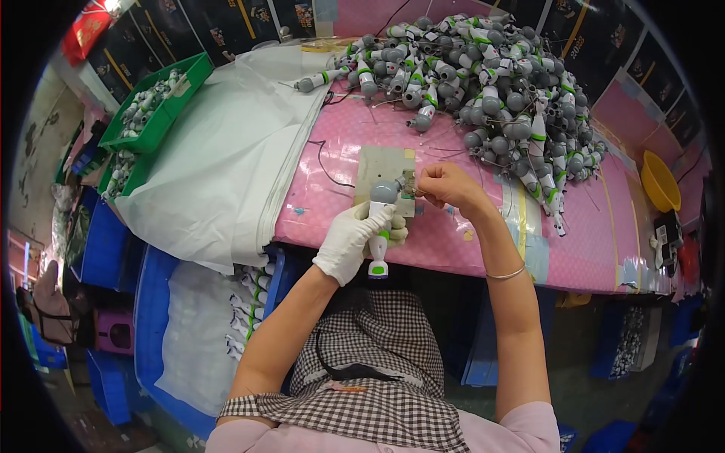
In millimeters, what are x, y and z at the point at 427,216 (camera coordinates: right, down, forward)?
(109, -20, 389)

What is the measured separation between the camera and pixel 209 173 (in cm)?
43.7

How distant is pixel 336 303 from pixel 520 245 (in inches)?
18.36

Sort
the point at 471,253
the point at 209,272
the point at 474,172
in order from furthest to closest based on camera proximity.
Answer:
the point at 209,272, the point at 474,172, the point at 471,253

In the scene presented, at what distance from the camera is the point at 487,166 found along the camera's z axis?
41.2 centimetres

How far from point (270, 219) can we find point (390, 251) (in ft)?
0.70

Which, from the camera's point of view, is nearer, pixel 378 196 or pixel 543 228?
pixel 378 196

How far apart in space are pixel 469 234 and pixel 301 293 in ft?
0.94

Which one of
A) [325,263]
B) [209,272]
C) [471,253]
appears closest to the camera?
[325,263]

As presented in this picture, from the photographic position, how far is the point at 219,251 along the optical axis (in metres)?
0.40

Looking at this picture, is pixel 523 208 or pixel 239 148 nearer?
pixel 523 208

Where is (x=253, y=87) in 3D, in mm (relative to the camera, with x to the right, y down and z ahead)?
(-299, -381, 491)

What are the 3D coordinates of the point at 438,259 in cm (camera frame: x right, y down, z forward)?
(12.3, 5.2, 36.8)

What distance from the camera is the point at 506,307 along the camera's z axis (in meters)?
0.27

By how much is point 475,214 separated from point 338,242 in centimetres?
18.5

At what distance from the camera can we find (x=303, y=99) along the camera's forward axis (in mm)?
471

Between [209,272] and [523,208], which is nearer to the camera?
[523,208]

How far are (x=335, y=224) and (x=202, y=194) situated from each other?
0.35 meters

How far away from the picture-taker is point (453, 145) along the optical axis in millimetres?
435

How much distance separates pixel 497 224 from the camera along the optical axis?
0.27m

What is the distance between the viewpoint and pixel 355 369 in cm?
38.0

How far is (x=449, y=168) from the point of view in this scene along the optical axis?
12.01 inches

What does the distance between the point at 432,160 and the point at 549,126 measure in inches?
11.97
